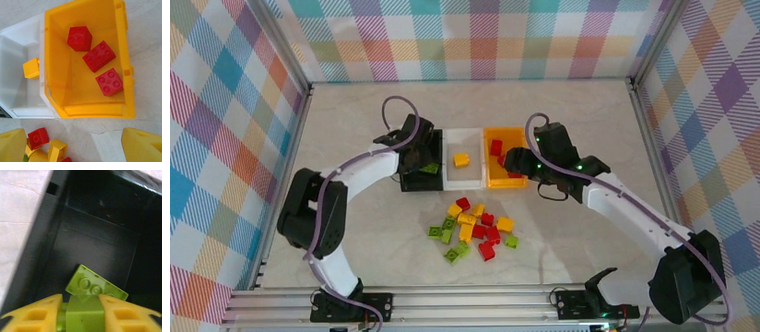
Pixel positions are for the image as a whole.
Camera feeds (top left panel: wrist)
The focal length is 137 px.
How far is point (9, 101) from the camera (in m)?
0.288
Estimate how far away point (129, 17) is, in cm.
24.3
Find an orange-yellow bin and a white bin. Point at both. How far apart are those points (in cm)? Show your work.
Orange-yellow bin: at (55, 69), depth ≈ 22.6 cm
White bin: at (13, 52), depth ≈ 30.5 cm
Difference in the image plane ≈ 11.3 cm
Depth difference = 30.5 - 22.6 = 7.9 cm
Total distance = sqrt(difference in the image plane^2 + depth difference^2) = sqrt(11.3^2 + 7.9^2) = 13.8 cm
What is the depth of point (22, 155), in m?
0.087
